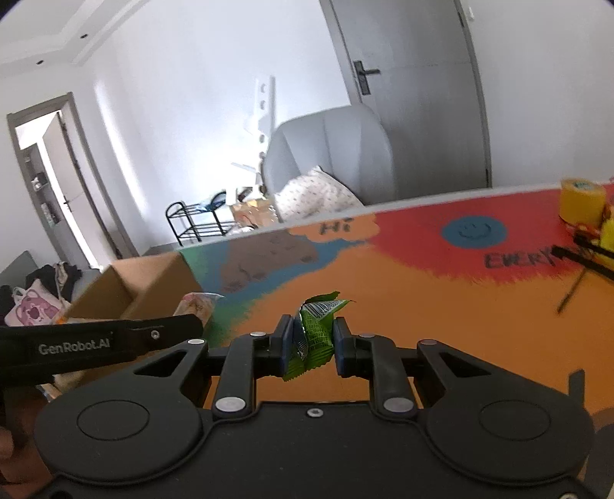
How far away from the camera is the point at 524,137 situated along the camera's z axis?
1026mm

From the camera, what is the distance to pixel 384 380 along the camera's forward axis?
0.07 m

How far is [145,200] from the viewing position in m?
2.40

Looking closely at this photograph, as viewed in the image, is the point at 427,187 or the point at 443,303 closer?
the point at 443,303

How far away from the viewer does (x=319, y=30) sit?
1408 mm

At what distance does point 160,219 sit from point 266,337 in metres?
2.81

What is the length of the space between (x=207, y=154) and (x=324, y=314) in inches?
86.62

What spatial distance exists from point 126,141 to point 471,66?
2.83m

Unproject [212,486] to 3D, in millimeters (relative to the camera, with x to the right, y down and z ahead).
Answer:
(-16, 37, 32)

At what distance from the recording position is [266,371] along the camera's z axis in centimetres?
9.1

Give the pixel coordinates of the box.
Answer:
[146,284]

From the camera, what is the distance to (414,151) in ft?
5.66

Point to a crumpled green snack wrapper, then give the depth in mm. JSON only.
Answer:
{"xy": [317, 334], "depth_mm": 121}

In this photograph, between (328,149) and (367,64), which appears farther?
(367,64)

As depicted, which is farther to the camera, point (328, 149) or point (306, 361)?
point (328, 149)

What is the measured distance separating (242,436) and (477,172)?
2.07 metres

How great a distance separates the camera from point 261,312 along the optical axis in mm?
330

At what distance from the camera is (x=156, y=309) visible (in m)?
0.24

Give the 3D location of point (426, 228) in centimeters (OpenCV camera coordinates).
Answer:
(15.7, -3.5, 38.5)
